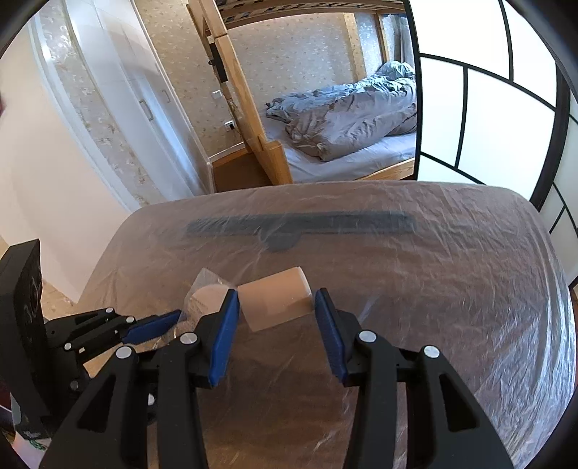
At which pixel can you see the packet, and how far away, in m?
(203, 294), 0.165 m

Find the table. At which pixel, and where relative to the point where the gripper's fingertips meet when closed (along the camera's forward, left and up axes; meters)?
(433, 289), offset (0.014, -0.120, 0.000)

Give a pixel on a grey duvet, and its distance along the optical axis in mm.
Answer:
[346, 119], 1103 mm

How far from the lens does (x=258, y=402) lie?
12.9cm

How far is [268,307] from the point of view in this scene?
11.4cm

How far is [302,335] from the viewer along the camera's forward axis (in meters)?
0.155

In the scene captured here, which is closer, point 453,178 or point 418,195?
point 418,195

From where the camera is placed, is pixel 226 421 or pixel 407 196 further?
pixel 407 196

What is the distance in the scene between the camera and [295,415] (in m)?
0.118

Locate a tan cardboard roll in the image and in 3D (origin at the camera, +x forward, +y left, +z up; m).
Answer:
(276, 305), at (0.113, 0.002, -0.032)

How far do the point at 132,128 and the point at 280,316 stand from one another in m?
0.885

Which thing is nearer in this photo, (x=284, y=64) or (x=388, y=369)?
(x=388, y=369)

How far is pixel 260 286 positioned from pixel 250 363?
75 millimetres

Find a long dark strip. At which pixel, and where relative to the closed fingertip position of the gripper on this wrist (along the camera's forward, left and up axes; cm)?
(300, 222), offset (9.7, -1.9, 5.8)

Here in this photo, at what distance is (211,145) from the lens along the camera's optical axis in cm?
227.6

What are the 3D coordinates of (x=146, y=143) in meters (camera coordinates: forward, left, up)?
(0.733, 0.554, 0.418)

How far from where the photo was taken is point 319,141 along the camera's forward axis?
104.1cm

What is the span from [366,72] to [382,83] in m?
0.639

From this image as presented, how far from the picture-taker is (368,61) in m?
1.828

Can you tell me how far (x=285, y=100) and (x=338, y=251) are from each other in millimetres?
2105

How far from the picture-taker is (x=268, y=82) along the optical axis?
1958mm

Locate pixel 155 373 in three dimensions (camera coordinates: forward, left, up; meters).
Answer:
(0.065, 0.048, -0.050)
